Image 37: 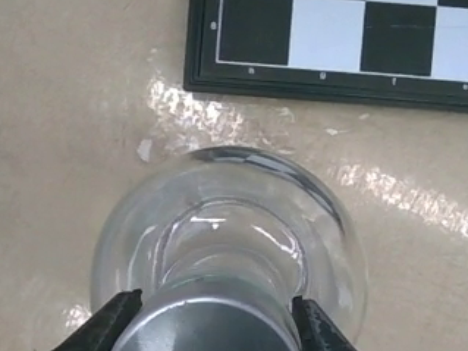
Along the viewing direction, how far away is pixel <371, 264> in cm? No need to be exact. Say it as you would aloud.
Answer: Thirty-four centimetres
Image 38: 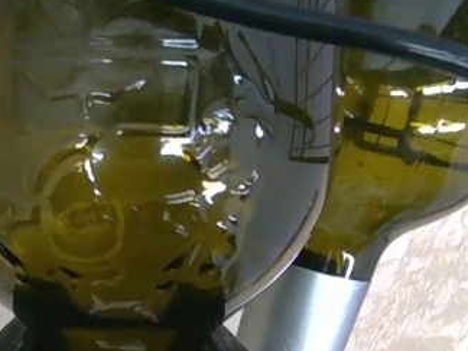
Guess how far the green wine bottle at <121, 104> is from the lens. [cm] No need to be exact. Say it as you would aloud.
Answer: Nine centimetres
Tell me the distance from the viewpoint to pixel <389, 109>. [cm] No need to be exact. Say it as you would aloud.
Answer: Fifteen centimetres
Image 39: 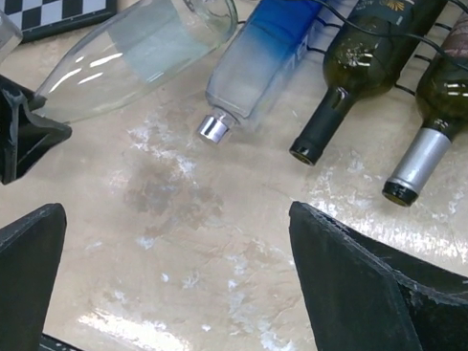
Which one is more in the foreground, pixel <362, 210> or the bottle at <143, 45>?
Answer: The bottle at <143, 45>
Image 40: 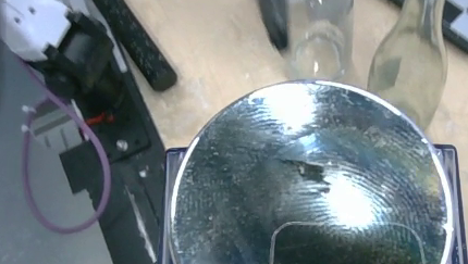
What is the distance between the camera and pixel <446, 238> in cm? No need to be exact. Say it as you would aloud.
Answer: Eight centimetres
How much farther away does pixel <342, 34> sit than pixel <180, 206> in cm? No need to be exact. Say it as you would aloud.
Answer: Forty-seven centimetres
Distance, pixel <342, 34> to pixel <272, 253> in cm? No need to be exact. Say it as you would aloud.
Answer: Fifty-one centimetres
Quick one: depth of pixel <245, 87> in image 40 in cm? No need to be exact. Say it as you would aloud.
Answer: Sixty-eight centimetres
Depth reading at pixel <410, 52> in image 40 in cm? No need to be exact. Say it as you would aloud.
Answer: Forty-two centimetres
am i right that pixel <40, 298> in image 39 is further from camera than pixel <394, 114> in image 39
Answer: Nope
